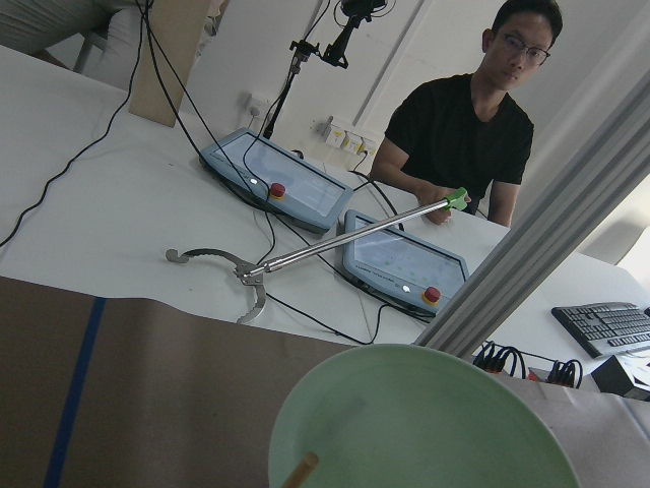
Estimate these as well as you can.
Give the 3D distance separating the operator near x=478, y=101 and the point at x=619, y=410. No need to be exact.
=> Approximately 101cm.
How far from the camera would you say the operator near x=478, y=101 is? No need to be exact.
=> Approximately 147cm.
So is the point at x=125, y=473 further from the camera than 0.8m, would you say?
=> No.
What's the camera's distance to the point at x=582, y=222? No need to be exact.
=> Approximately 46cm.
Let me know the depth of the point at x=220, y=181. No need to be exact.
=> Approximately 92cm.
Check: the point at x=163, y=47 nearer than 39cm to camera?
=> No.
